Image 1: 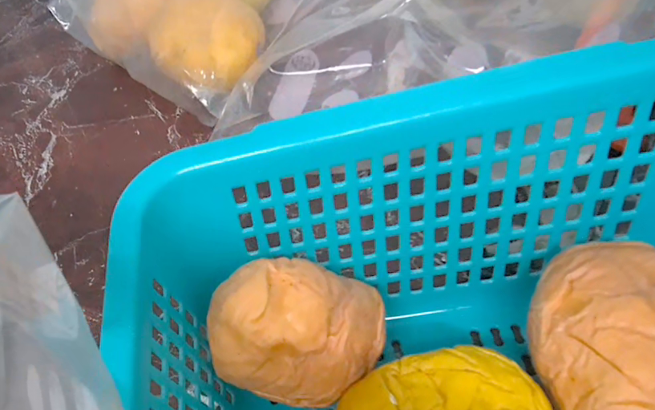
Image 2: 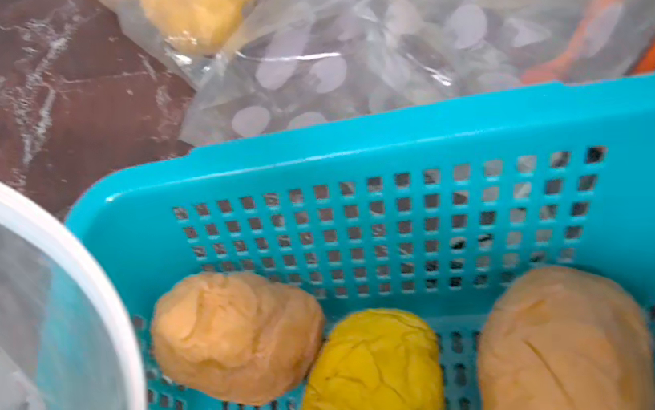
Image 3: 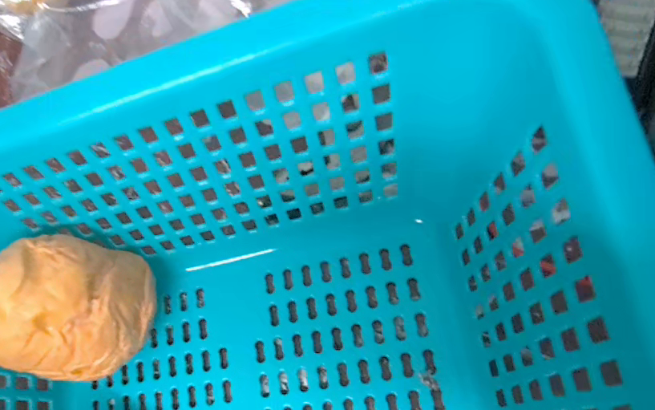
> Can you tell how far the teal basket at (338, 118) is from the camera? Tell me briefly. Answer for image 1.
It's about 23.8 centimeters away.
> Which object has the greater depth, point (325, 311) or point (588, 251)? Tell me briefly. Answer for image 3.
It's point (325, 311).
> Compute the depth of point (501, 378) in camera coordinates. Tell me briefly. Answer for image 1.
Maybe 22.6 centimeters.
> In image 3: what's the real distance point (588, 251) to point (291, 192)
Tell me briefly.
12.1 centimeters or so.
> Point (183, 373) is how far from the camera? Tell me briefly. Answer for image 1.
I'd say 21.3 centimeters.
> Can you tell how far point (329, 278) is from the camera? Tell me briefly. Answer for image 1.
Estimated at 24.2 centimeters.
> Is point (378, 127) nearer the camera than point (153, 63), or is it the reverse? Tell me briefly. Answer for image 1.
Should be point (378, 127).
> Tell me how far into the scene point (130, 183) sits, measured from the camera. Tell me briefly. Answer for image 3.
Its depth is about 22.1 centimeters.
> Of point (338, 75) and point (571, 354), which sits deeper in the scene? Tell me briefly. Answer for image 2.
That would be point (338, 75).
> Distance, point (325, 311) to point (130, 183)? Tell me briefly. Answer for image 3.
10.6 centimeters or so.
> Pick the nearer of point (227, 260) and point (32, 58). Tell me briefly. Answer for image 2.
Point (227, 260) is the nearer one.
